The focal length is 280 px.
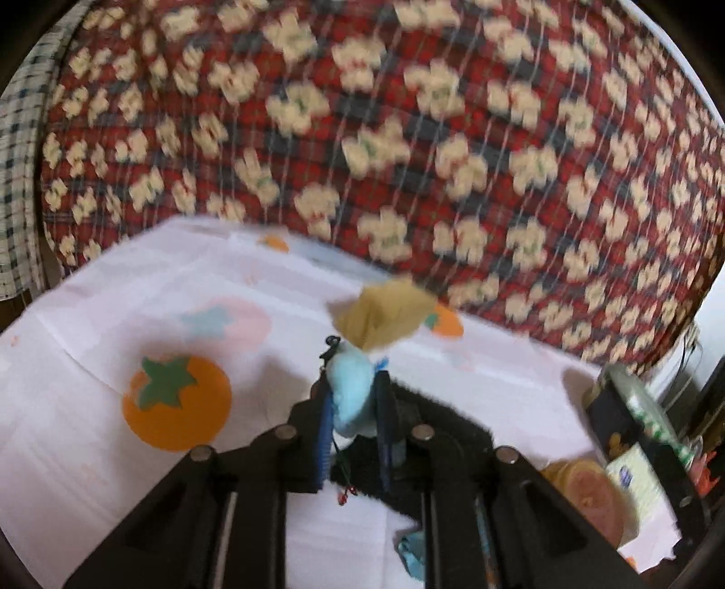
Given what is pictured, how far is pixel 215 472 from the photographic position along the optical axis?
62mm

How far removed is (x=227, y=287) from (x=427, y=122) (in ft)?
0.967

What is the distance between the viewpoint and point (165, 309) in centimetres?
21.5

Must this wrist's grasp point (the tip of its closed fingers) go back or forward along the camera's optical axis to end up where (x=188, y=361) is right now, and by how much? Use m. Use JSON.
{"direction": "forward", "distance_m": 0.053}

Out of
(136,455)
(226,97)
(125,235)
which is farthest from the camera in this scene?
(125,235)

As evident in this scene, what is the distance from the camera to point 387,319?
0.808 ft

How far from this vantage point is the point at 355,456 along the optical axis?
15.2cm

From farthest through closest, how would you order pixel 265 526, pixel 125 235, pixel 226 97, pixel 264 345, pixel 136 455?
pixel 125 235, pixel 226 97, pixel 264 345, pixel 136 455, pixel 265 526

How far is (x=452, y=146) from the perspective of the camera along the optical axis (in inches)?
10.65

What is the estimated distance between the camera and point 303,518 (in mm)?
122

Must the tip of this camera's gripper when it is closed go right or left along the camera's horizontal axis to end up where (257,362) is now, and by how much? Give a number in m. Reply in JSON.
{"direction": "left", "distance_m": 0.078}

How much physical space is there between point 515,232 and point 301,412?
35.9 cm

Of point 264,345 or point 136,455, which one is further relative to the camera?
point 264,345

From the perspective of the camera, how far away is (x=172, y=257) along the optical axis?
28.2 cm

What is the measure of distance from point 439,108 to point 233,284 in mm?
312

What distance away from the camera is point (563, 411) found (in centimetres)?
28.2

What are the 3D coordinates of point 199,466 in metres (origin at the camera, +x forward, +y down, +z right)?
(0.060, 0.044, -0.043)

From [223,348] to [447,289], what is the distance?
0.311 metres

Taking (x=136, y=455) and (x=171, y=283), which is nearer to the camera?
(x=136, y=455)

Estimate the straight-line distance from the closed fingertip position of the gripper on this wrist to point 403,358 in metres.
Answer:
0.157

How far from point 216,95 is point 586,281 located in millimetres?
627

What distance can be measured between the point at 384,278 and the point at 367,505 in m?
0.306

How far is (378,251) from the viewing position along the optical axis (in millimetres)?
367

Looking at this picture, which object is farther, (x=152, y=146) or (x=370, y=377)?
(x=152, y=146)

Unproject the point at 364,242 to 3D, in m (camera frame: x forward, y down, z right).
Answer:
(0.362, -0.091, 0.013)

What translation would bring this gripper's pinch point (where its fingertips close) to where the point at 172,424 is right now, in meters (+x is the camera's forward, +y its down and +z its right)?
(0.006, 0.037, -0.115)

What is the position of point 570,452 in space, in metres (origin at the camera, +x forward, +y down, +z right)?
(0.221, 0.169, 0.257)
